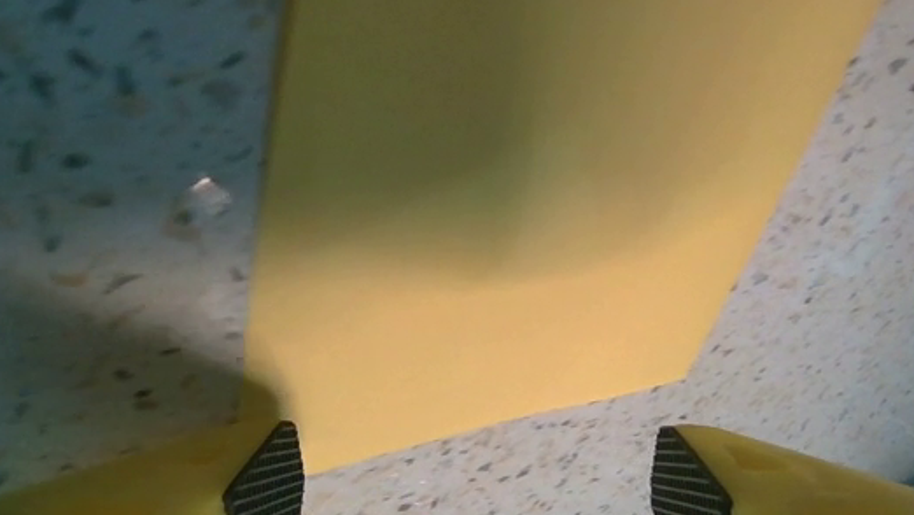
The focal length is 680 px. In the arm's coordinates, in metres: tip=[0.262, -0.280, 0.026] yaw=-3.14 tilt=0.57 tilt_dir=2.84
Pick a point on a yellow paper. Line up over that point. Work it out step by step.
Yellow paper: pixel (582, 9)
Going straight down, the gripper lands at: (424, 375)
Error right in the picture ≈ 0.024 m
Error up in the picture ≈ 0.053 m
Picture right, in the arm's axes = (cos(yaw), sin(yaw)) = (cos(-3.14), sin(-3.14)) = (-1.000, -0.002)
Picture up, in the arm's axes = (-sin(yaw), cos(yaw)) = (0.002, -1.000)
Move = error right × picture right + error up × picture up = 0.024 × (-1.000, -0.002) + 0.053 × (0.002, -1.000) = (-0.024, -0.053) m
Target = tip + move = (0.262, -0.280) + (-0.024, -0.053) = (0.238, -0.333) m
Length of the move = √((-0.024)² + (-0.053)²) = 0.058 m
Lined up to begin with (within 0.02 m)? 0.058 ≥ 0.02, so no
